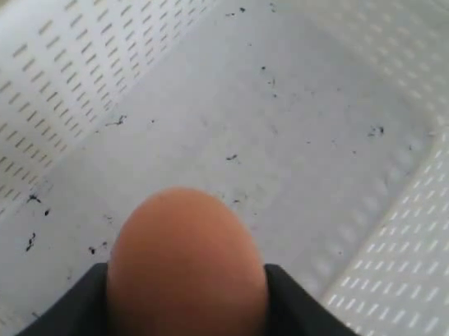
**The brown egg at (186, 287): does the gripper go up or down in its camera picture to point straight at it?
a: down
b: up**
b

